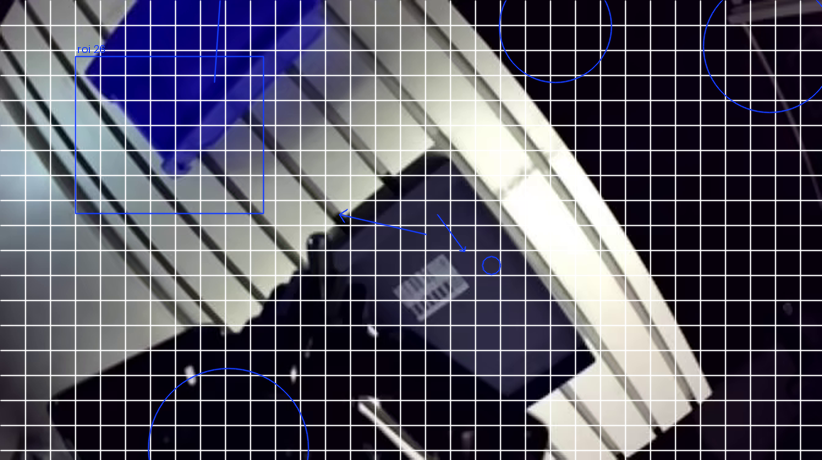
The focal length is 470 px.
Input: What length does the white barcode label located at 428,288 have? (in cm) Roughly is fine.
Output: 5
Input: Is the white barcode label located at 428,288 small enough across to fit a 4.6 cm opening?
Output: Yes.
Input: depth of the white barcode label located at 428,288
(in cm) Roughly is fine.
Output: 37
